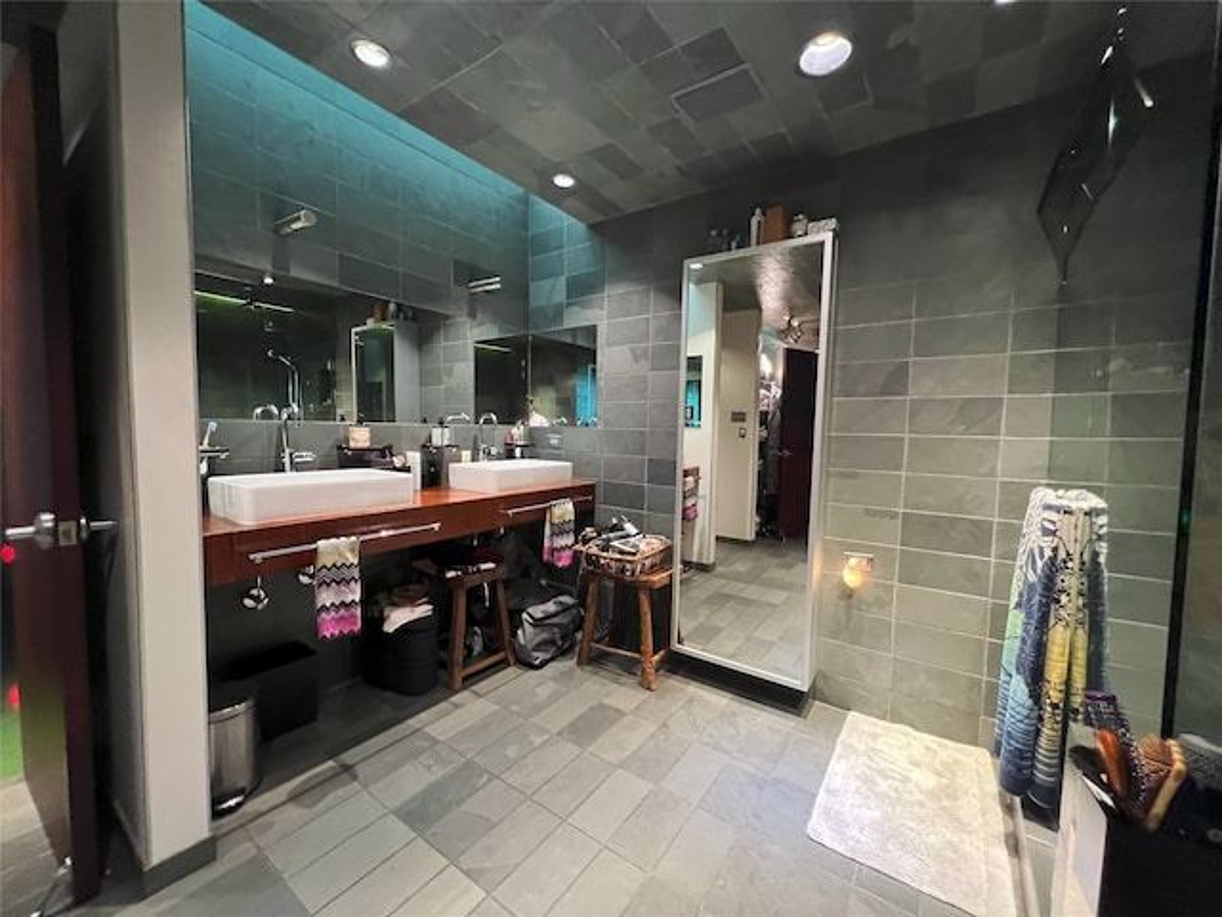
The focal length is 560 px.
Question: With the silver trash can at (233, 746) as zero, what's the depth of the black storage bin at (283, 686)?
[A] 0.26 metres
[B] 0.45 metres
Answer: A

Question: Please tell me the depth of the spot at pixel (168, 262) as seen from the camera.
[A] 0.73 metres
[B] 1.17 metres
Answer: B

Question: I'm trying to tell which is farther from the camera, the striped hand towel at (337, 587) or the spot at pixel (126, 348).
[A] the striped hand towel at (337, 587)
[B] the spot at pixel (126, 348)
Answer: A

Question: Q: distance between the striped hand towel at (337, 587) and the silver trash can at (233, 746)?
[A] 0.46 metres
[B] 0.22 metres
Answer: A

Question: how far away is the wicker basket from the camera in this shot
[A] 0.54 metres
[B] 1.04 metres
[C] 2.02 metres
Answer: C

